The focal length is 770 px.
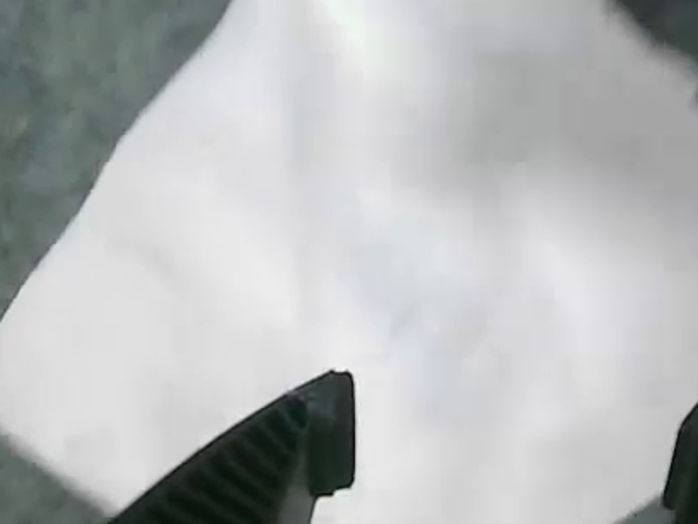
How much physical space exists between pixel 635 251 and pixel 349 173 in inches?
2.76

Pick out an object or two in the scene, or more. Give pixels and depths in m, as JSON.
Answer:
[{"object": "white shirt", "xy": [444, 253], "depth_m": 0.184}]

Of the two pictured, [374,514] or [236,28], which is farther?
[374,514]

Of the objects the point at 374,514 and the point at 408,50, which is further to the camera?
the point at 374,514

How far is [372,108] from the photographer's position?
179 mm

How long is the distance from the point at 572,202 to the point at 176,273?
0.319 feet

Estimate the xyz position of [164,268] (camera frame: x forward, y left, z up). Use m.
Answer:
(0.193, 0.045, -0.002)

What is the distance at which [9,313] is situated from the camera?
20.2cm

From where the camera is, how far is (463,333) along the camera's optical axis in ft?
0.614

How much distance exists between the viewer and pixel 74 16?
184 mm

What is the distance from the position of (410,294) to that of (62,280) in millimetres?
87

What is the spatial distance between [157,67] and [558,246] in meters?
0.103

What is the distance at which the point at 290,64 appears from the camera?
0.179m

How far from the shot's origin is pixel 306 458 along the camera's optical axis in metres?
0.114

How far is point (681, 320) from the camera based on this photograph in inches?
7.05

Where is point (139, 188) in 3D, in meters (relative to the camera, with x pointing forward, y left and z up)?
(0.190, 0.050, 0.018)

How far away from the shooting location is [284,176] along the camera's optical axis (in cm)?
18.5
